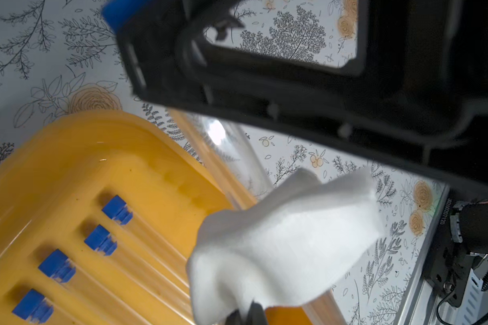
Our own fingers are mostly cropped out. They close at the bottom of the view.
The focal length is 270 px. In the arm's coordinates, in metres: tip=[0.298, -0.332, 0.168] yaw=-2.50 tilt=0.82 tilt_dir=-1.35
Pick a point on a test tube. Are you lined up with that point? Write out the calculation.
Test tube: pixel (36, 310)
Going straight down, the gripper lands at: (172, 272)
Gap right in the image ≈ -0.088 m
Gap up in the image ≈ -0.017 m
Image right, in the arm's axes = (cos(yaw), sin(yaw)) = (cos(-2.50), sin(-2.50)) = (-0.801, -0.598)
Image up, in the arm's axes = (-sin(yaw), cos(yaw)) = (0.598, -0.801)
Move = gap right × image right + gap up × image up = -0.088 × (-0.801, -0.598) + (-0.017) × (0.598, -0.801) = (0.060, 0.066) m
New position = tip + move = (0.298, -0.332) + (0.060, 0.066) = (0.358, -0.266) m
Distance to move = √(0.060² + 0.066²) = 0.089 m
Lined up (within 0.02 m)? 0.089 ≥ 0.02, so no
